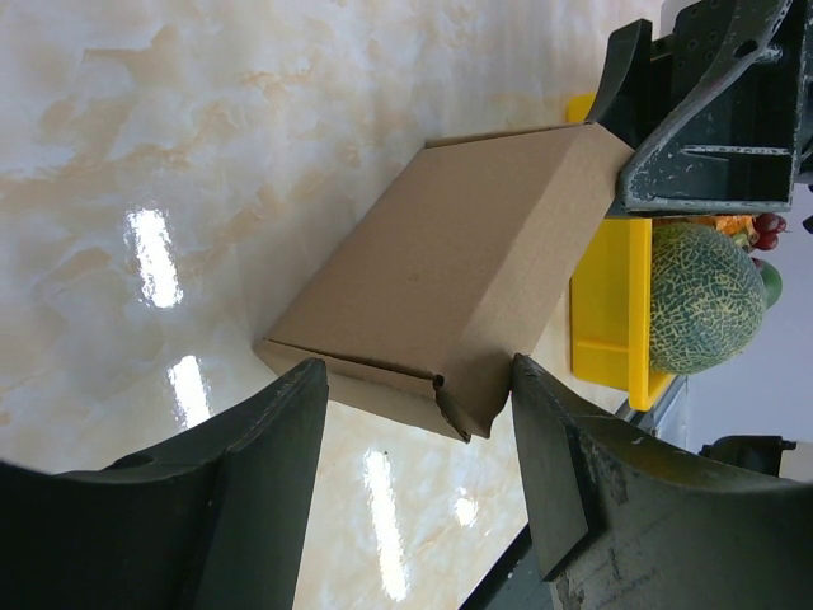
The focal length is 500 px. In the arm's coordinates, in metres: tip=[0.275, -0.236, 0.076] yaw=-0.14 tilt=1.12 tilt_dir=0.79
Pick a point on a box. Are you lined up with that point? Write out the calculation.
Box: pixel (447, 282)
Going straight down, the gripper lands at: (416, 369)
Offset right in the image ~ 0.012 m
Offset up in the image ~ 0.026 m
Image right, in the arm's axes = (cos(yaw), sin(yaw)) = (cos(-0.14), sin(-0.14)) = (0.990, -0.140)
Image up, in the arm's axes = (-sin(yaw), cos(yaw)) = (0.140, 0.990)
Move = offset right * image right + offset up * image up = 0.012 * (0.990, -0.140) + 0.026 * (0.140, 0.990) = (0.016, 0.024) m
Target = tip + move = (0.275, -0.236) + (0.016, 0.024) = (0.291, -0.212) m
Distance to move = sqrt(0.016**2 + 0.024**2) = 0.029 m
Lined up (within 0.02 m)? 0.029 >= 0.02, so no
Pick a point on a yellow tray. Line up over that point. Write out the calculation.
Yellow tray: pixel (614, 272)
Going straight down, the gripper lands at: (416, 369)
Offset right in the image ~ 0.258 m
Offset up in the image ~ 0.028 m
Image right, in the arm's axes = (cos(yaw), sin(yaw)) = (cos(-0.14), sin(-0.14)) = (0.990, -0.140)
Image up, in the arm's axes = (-sin(yaw), cos(yaw)) = (0.140, 0.990)
Move = offset right * image right + offset up * image up = 0.258 * (0.990, -0.140) + 0.028 * (0.140, 0.990) = (0.259, -0.008) m
Target = tip + move = (0.275, -0.236) + (0.259, -0.008) = (0.534, -0.244) m
Distance to move = sqrt(0.259**2 + (-0.008)**2) = 0.259 m
Lined up to begin with (within 0.02 m)? 0.259 >= 0.02, so no
